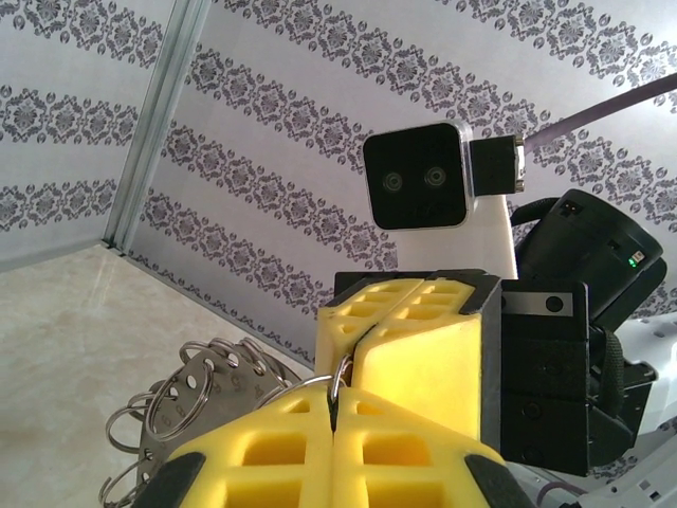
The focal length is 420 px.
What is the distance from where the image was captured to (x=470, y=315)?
111 mm

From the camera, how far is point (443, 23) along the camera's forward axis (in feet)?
1.946

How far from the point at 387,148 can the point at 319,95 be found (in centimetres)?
53.3

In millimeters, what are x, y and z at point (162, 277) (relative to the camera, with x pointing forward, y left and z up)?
(800, 326, -39)

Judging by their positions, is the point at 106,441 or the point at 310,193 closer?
the point at 106,441

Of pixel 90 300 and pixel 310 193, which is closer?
pixel 90 300

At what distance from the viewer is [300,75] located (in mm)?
657

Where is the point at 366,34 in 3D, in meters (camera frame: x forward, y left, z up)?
(0.620, -0.053, 0.334)

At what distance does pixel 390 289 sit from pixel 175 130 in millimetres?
693

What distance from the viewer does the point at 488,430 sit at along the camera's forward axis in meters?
0.115

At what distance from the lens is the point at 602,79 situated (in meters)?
0.565

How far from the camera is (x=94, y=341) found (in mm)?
521

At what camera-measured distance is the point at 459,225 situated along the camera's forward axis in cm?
16.8

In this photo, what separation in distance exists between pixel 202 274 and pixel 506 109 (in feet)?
1.922

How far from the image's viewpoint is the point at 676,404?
0.838 feet

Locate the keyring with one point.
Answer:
[335,382]

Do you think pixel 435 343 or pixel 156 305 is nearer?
pixel 435 343

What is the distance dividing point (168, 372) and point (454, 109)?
543mm
